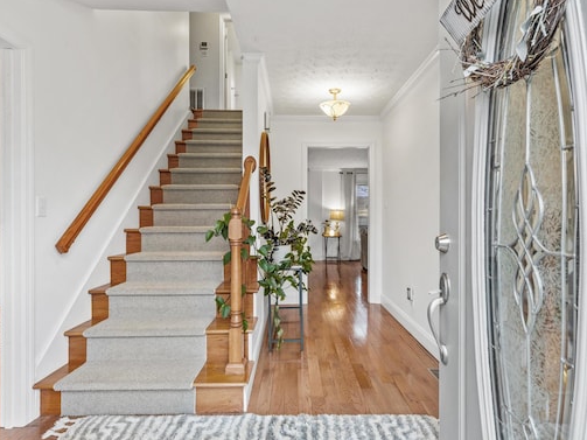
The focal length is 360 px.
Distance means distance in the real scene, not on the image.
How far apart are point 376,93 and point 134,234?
106 inches

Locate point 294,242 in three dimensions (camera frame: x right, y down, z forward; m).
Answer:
(0.01, 0.19, 3.06)

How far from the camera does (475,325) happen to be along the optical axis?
70 centimetres

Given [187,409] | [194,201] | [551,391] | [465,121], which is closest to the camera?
[551,391]

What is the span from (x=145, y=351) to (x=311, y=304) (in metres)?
2.59

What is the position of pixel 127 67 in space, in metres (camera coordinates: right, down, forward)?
(-1.39, -1.28, 3.03)

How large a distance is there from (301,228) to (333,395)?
1.39 m

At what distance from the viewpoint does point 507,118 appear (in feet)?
2.06

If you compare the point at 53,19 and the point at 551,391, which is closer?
the point at 551,391

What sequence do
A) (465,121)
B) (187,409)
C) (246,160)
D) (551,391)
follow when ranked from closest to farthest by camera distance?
(551,391) < (465,121) < (187,409) < (246,160)

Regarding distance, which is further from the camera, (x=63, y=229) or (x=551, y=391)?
(x=63, y=229)

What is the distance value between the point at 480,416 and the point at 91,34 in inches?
119

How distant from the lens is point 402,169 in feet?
12.1

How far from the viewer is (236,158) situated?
12.3ft

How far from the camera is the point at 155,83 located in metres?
3.64

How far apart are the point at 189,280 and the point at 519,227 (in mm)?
2300

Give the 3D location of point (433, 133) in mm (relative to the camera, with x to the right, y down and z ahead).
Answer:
(1124, -691, 2860)

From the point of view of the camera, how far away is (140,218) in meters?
3.15

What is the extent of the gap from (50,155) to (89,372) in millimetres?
1252

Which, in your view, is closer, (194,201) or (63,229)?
(63,229)

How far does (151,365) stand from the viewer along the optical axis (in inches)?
81.7

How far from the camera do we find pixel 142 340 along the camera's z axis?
6.98 feet

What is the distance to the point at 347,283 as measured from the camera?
5963 mm
